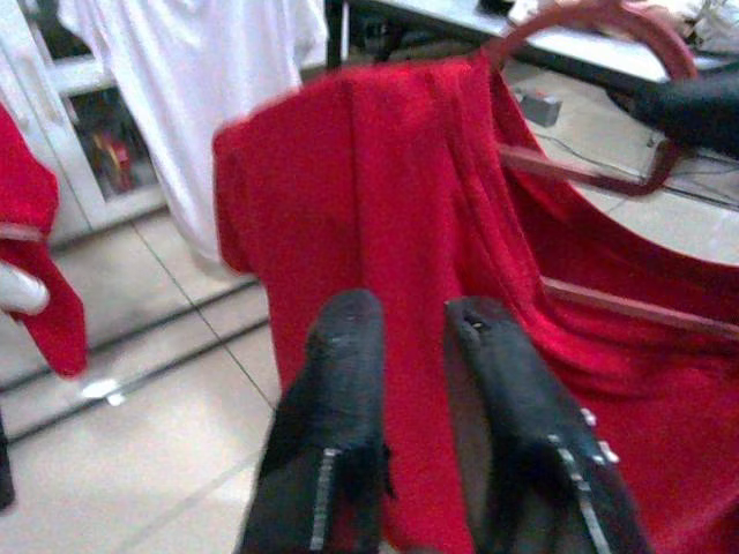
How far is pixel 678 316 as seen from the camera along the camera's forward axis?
0.211 meters

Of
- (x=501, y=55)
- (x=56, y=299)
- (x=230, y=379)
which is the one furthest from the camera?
(x=230, y=379)

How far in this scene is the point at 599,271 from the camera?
0.740ft

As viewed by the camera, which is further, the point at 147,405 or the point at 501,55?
the point at 147,405

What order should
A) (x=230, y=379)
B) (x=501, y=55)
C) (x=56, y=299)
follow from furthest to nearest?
(x=230, y=379) → (x=56, y=299) → (x=501, y=55)

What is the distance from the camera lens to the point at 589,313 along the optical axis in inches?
8.82

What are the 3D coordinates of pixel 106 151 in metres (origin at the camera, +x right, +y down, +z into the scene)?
(-0.681, -0.331, 1.197)

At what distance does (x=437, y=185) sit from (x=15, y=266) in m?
0.704

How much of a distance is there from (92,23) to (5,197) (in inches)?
14.23

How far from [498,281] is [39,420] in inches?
40.97

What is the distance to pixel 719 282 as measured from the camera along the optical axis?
0.209 m

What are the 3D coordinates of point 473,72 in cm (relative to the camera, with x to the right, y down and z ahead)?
(4.1, -8.3, 18.6)

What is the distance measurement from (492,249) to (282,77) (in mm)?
676

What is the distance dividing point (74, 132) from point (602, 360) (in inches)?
49.58

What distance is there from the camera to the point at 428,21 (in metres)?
0.647

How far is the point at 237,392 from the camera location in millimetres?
988

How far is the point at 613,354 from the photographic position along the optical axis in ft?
0.734

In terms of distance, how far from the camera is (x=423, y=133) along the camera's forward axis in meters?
0.196

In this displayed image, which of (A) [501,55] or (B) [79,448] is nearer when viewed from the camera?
(A) [501,55]

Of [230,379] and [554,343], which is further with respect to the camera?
[230,379]

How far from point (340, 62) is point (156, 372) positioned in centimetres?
74.9

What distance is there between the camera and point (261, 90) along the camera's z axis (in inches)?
30.77

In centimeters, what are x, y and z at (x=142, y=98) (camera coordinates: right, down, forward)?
(-39.3, -31.2, 79.9)
